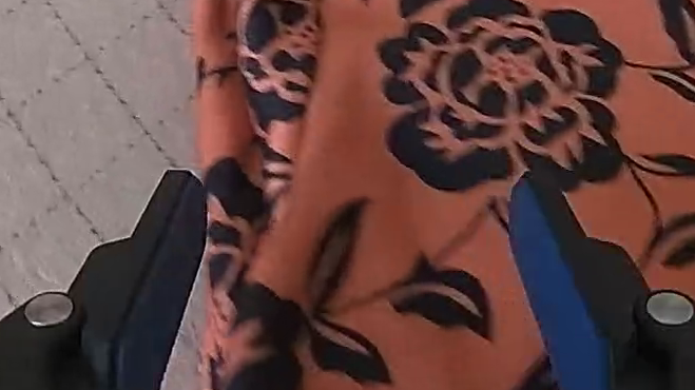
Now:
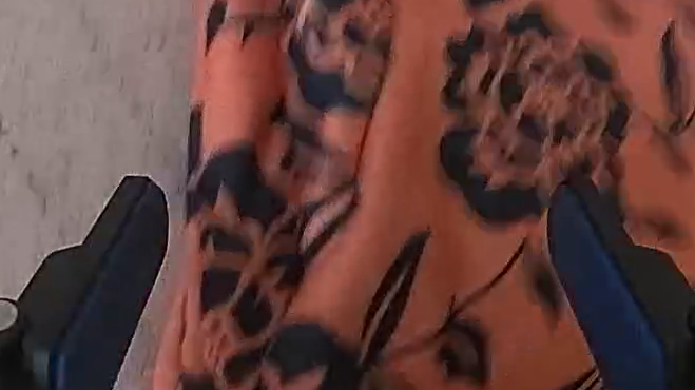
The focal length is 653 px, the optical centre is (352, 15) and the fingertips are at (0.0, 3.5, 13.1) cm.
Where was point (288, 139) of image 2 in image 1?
[262, 152]
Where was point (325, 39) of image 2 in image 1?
[259, 72]
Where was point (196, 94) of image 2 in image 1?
[204, 136]
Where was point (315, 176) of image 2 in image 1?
[271, 175]
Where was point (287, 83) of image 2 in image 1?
[249, 110]
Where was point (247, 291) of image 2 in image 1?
[238, 273]
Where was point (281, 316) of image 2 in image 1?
[242, 286]
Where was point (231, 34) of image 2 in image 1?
[210, 84]
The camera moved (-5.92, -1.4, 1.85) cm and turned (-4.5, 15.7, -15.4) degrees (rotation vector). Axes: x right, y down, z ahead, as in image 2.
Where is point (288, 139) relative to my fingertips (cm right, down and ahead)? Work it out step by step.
Same point in image 1: (262, 152)
Lens distortion: small
Corrected for the turn = (262, 152) rotated by (4.5, -15.7, 15.4) degrees = (42, 53)
Disparity in x = 42 - 288 = -246 px
Pixels from centre = 42 - 352 = -310 px
Depth = (focal length * move right - pixels from centre * move ahead) / disparity = (653 * (-5.92) - (-310) * 1.85) / (-246) = (-3865.76 - (-573.5)) / (-246) = -3292.26 / (-246) = 13.4 cm
Right of the camera = (x - centre x) * depth / focal length = (288 - 352) * 13.4 / 653 = -1.3 cm
Down from the camera = (y - centre y) * depth / focal length = (139 - 15) * 13.4 / 653 = 2.5 cm
From the fingertips = (right, down, depth) - fingertips = (-1.3, 2.5, 13.4) - (0.0, 3.5, 13.1) = (-1.3, -1.0, 0.3) cm
Between the fingers? maybe
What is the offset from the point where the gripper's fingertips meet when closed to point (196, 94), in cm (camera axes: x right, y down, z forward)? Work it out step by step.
Same point in image 1: (204, 136)
Lens distortion: small
Corrected for the turn = (204, 136) rotated by (4.5, -15.7, 15.4) degrees = (-21, 21)
Disparity in x = -21 - 196 = -217 px
Pixels from centre = -21 - 352 = -373 px
Depth = (focal length * move right - pixels from centre * move ahead) / disparity = (653 * (-5.92) - (-373) * 1.85) / (-217) = (-3865.76 - (-690.05)) / (-217) = -3175.71 / (-217) = 14.6 cm
Right of the camera = (x - centre x) * depth / focal length = (196 - 352) * 14.6 / 653 = -3.5 cm
Down from the camera = (y - centre y) * depth / focal length = (94 - 15) * 14.6 / 653 = 1.8 cm
From the fingertips = (right, down, depth) - fingertips = (-3.5, 1.8, 14.6) - (0.0, 3.5, 13.1) = (-3.5, -1.7, 1.5) cm
Between the fingers? no
